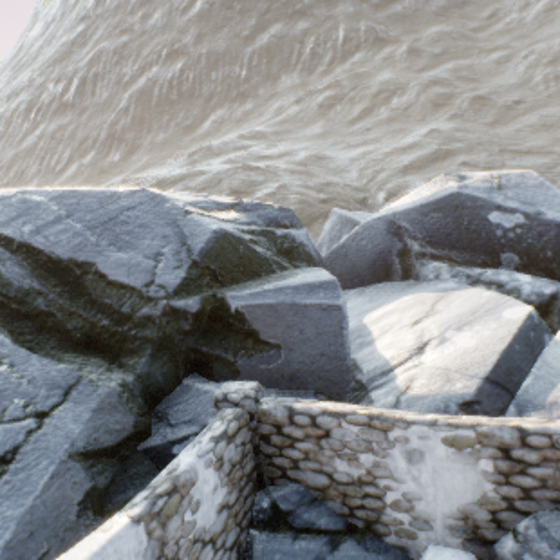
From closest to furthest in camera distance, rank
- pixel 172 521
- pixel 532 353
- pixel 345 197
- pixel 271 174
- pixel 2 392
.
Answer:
pixel 172 521 < pixel 2 392 < pixel 532 353 < pixel 345 197 < pixel 271 174

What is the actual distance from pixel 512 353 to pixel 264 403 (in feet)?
16.7

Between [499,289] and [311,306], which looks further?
[499,289]

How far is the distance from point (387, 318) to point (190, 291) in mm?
5026

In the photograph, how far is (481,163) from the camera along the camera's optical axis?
39341 mm

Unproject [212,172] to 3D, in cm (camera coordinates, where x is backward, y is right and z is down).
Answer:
(-4008, -496, -762)

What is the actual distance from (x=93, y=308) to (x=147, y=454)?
134 inches

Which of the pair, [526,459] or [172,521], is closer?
[172,521]

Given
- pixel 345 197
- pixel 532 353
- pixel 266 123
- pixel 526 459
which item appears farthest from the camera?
pixel 266 123

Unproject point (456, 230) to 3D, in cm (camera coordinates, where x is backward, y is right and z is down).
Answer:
(-1738, 485, -147)

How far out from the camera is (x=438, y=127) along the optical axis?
160 feet

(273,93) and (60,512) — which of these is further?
(273,93)

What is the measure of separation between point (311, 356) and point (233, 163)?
120ft

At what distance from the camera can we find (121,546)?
21.8ft

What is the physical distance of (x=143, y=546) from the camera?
7009mm

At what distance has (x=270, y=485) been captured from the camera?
989 centimetres

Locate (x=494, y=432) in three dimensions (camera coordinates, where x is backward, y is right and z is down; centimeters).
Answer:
(-861, 283, 206)

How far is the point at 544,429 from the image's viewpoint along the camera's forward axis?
27.7ft

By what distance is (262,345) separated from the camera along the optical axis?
39.1ft

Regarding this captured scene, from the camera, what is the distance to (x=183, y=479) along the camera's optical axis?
309 inches

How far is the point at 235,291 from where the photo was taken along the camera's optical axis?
39.6ft

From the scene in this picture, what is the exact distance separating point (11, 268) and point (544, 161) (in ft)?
118

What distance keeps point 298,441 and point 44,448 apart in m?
4.03
